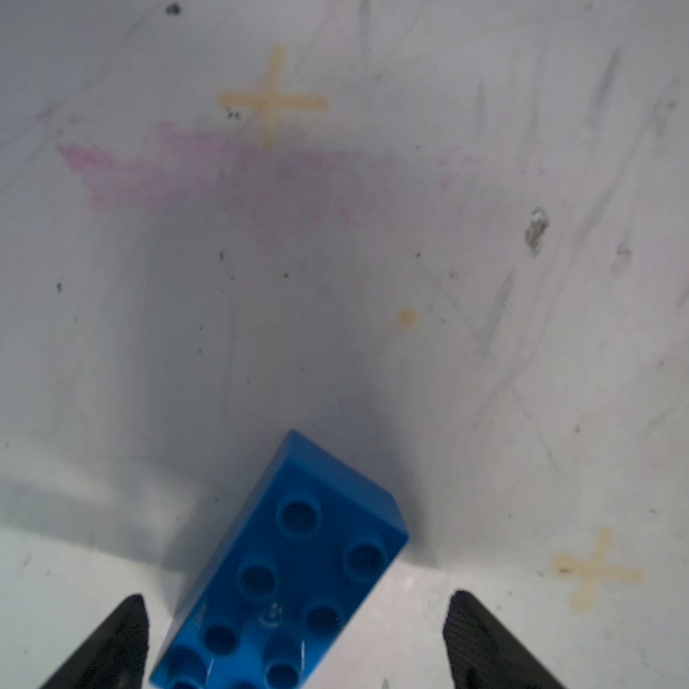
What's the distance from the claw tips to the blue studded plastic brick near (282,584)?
1.0 centimeters
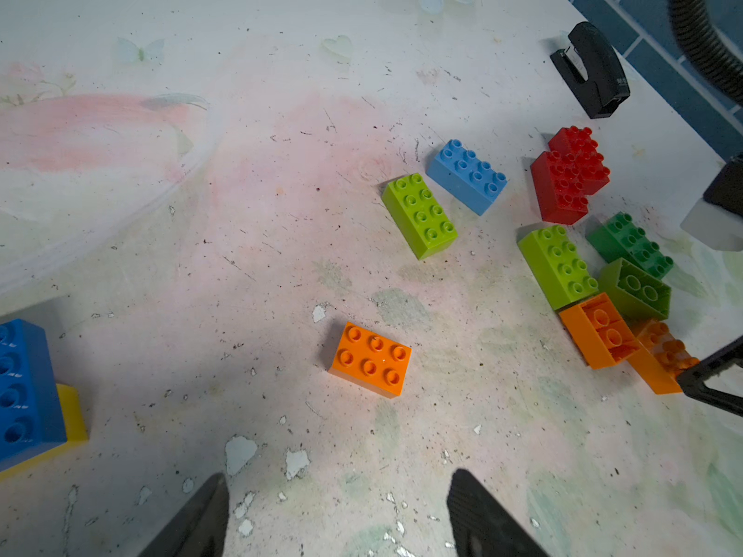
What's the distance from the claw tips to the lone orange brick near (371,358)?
11.0 centimeters
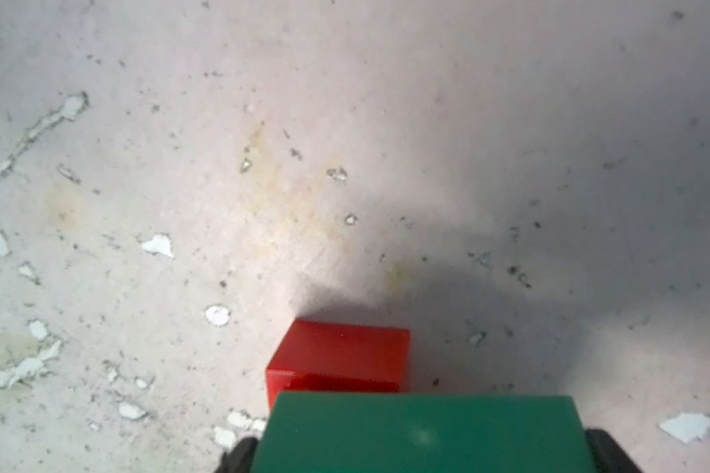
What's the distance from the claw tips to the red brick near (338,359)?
2.7 centimeters
